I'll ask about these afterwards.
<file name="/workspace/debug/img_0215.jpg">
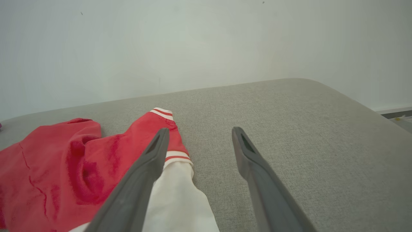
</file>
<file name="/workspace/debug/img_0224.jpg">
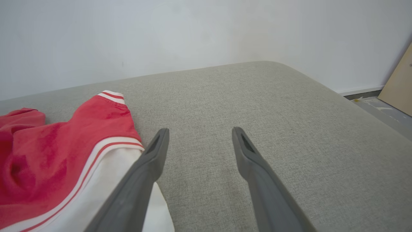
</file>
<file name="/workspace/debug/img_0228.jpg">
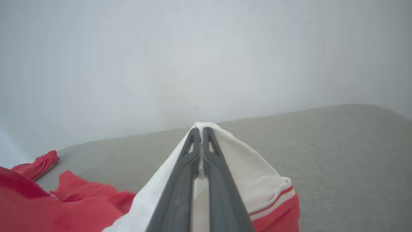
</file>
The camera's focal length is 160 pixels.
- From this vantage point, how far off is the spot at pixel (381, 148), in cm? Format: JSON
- {"estimate_cm": 23.6}
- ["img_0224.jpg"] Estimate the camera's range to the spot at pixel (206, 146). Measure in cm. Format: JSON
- {"estimate_cm": 19.5}
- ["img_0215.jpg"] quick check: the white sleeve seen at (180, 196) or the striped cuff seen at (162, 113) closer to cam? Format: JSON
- {"estimate": "white sleeve"}
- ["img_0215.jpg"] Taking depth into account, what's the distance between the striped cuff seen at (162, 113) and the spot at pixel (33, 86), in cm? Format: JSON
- {"estimate_cm": 70.8}
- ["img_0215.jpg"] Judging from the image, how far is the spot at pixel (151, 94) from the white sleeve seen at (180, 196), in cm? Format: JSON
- {"estimate_cm": 53.4}
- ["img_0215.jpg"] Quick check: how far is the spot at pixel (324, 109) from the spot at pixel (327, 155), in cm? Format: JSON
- {"estimate_cm": 13.2}
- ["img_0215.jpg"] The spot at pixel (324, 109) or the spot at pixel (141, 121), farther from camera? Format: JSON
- {"estimate": "spot at pixel (324, 109)"}
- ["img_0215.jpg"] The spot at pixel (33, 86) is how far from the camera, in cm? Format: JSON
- {"estimate_cm": 57.8}
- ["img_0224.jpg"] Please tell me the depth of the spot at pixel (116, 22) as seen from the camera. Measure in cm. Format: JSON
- {"estimate_cm": 46.0}
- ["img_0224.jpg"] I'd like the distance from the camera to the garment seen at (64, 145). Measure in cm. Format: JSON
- {"estimate_cm": 15.6}
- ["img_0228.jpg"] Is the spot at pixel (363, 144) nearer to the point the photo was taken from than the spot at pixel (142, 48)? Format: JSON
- {"estimate": true}
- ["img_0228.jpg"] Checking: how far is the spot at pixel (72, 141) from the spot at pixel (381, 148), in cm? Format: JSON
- {"estimate_cm": 108.7}
